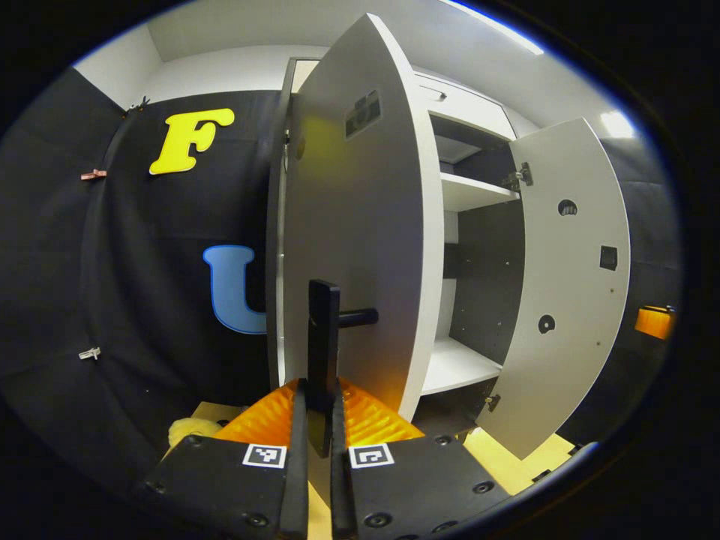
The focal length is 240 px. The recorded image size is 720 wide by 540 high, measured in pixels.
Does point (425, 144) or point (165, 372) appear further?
point (165, 372)

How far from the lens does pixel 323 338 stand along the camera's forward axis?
11.0 centimetres

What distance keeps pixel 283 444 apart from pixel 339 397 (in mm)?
46

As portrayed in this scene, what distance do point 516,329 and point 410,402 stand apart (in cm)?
46.3

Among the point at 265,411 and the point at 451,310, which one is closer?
the point at 265,411

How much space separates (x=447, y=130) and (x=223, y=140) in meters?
0.693

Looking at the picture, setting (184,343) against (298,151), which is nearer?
(298,151)

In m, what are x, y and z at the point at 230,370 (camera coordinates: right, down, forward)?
(-0.430, 0.397, 0.671)

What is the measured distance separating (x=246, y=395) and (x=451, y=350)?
0.723m

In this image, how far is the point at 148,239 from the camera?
53.7 cm

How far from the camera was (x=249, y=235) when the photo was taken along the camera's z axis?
66.3 cm

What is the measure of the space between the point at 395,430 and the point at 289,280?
24.5 centimetres

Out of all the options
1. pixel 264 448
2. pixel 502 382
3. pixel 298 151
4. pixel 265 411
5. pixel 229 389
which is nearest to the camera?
pixel 264 448

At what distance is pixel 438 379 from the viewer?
470mm

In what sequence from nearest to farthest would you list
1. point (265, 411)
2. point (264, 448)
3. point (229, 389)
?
point (264, 448)
point (265, 411)
point (229, 389)

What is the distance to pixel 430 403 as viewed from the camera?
2.009ft

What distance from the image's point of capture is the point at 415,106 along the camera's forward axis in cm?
10.7

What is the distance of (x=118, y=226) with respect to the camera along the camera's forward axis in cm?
47.9

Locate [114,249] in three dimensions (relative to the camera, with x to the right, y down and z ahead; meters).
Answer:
(-0.801, -0.087, 0.478)

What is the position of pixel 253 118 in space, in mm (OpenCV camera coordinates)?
(-347, -630, 638)

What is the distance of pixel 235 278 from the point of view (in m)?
0.658

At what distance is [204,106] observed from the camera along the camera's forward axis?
0.566 m

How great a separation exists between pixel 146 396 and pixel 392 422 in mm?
1073
